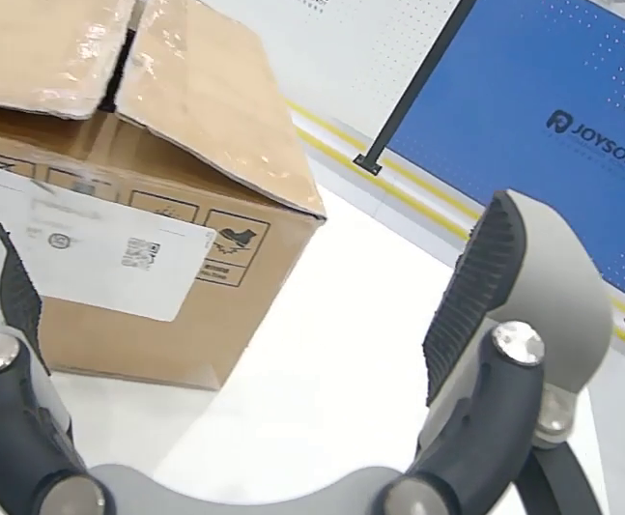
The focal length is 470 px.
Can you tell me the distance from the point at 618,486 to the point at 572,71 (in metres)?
1.45

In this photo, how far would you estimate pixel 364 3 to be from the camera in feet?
6.70

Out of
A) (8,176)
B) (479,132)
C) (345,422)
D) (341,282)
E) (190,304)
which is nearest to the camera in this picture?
(8,176)

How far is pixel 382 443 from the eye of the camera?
38.4cm

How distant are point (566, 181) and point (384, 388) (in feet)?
6.69

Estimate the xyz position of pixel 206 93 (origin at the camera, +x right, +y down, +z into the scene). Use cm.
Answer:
(-6.9, -10.1, 28.6)

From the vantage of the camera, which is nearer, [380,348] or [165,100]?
[165,100]

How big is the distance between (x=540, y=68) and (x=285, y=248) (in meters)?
2.07

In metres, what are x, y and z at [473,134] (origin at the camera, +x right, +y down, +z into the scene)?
(0.740, -0.539, 2.177)

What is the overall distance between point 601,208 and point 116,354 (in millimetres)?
2280

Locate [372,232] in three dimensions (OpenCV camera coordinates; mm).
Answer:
(71, -25, 597)

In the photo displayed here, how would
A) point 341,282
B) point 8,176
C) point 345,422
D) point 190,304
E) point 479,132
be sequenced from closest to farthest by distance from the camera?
1. point 8,176
2. point 190,304
3. point 345,422
4. point 341,282
5. point 479,132

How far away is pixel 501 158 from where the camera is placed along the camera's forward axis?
2.18 meters

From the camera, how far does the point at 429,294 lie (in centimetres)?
55.5

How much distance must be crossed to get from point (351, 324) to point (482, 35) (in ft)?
6.30

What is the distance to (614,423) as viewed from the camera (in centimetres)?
168.4

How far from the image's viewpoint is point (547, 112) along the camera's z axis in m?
2.01

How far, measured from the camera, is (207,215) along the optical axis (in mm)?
251

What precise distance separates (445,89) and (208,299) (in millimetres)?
2097

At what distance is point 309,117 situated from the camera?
7.921 ft

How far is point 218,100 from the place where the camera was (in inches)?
11.39

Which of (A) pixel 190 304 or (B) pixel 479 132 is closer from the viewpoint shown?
(A) pixel 190 304
